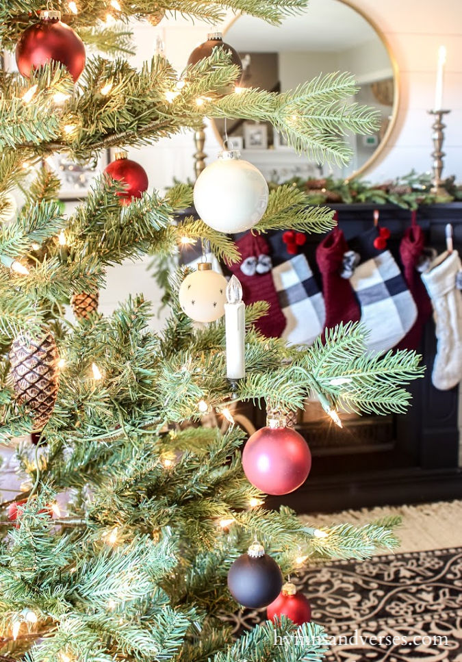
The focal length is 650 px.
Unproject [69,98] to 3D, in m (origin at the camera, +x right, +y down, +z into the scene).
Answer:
(-0.17, -0.25, 0.70)

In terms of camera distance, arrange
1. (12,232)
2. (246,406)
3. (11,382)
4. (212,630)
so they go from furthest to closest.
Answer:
(246,406), (212,630), (11,382), (12,232)

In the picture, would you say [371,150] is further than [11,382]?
Yes

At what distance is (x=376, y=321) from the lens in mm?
2270

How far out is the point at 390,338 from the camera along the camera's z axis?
7.48 ft

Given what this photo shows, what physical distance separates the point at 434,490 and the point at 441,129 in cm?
135

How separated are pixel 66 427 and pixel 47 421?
0.14 feet

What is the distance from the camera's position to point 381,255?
2.28 meters

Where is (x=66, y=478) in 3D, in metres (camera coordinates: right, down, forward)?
(-0.23, 0.21, 0.91)

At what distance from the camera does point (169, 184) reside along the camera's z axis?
2.36m

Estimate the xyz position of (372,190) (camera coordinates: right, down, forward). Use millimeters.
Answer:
(489, -485, 2248)

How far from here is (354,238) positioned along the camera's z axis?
231cm

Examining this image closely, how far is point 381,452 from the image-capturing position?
8.19ft

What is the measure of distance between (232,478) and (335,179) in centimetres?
173

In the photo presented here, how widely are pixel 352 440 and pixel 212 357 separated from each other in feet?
5.97

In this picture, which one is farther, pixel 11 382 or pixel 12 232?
pixel 11 382

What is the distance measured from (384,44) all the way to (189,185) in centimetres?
179

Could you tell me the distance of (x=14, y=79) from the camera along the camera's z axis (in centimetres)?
78

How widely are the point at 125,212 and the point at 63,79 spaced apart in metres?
0.18

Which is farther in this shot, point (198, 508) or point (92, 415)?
point (198, 508)

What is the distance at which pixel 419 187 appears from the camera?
7.91 ft

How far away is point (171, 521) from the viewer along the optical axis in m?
0.86

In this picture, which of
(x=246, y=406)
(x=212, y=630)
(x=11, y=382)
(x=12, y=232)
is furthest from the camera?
(x=246, y=406)
